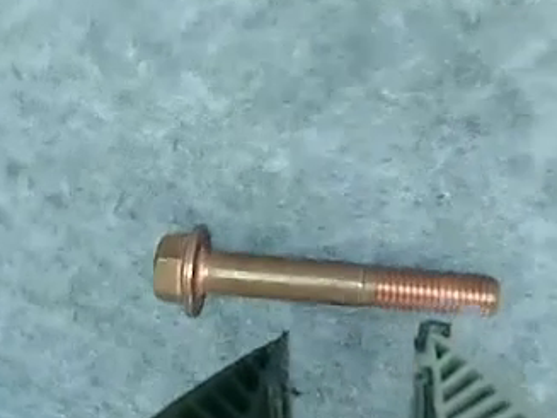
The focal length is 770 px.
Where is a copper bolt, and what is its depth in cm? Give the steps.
Position in the image: (189, 272)
Endpoints: (154, 271), (435, 271)
Span in pixels = 435 - 154 = 281 px
Physical span ≈ 6.3 cm
Distance from the camera = focal length × physical span / span in pixels = 770 × 6.3 / 281 = 17.3 cm
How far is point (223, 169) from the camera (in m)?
0.16
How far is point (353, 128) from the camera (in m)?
0.15
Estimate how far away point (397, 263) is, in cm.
17.1
